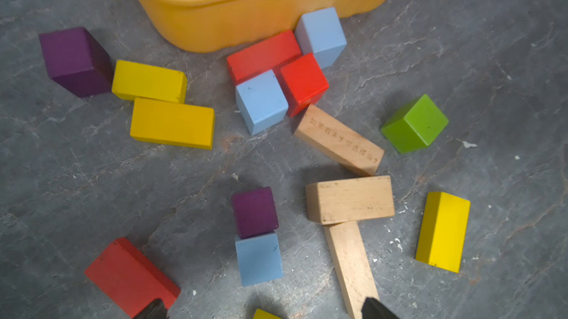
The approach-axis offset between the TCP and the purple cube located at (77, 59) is 99 millimetres.
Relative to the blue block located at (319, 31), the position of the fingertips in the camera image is lower.
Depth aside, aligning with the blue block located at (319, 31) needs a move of 43 millimetres to the right and 112 millimetres up.
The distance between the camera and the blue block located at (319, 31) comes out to 164 millimetres.
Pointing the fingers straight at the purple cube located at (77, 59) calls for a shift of 125 millimetres to the left and 93 millimetres up.
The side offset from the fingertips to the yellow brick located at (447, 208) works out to 160 millimetres to the right.
